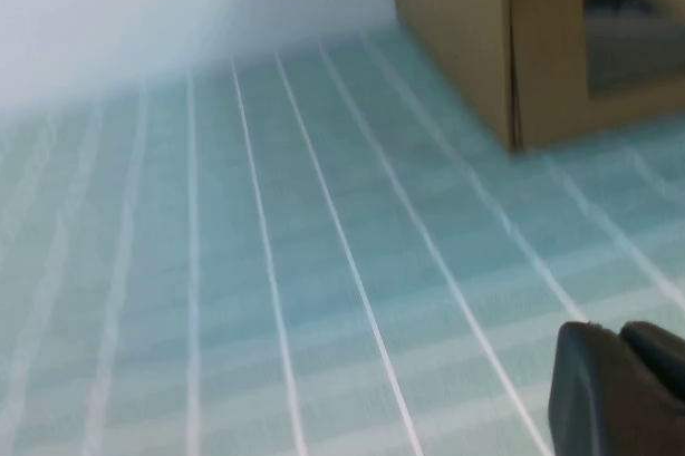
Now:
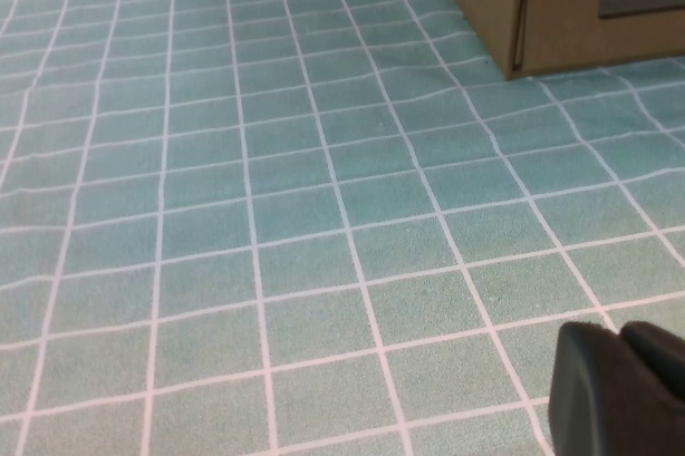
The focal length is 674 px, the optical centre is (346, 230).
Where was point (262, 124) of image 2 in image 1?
[281, 218]
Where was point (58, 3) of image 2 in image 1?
[84, 127]
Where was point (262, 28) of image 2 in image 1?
[275, 128]
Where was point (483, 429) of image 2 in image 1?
out of view
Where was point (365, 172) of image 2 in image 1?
[382, 255]
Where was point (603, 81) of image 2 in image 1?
[602, 147]
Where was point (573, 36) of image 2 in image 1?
[568, 108]
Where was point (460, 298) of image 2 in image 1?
[484, 370]
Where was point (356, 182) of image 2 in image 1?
[374, 265]
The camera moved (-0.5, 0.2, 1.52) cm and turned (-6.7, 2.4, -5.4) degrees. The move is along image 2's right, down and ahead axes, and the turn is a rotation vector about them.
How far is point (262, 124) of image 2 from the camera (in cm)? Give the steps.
Match in image 1: (281, 218)
Lens distortion: small
With the camera's turn undone = (281, 218) rotated by (6.7, -2.4, 5.4) degrees = (257, 131)
Disparity in y = 131 - 124 = 7 px, too small to triangulate
Depth by eye ~ 41.0 cm
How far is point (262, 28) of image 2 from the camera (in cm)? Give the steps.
Match in image 1: (275, 128)
Lens distortion: small
With the camera's turn undone = (275, 128) rotated by (6.7, -2.4, 5.4) degrees = (258, 37)
Disparity in y = 37 - 28 = 9 px, too small to triangulate
Depth by eye ~ 51.0 cm
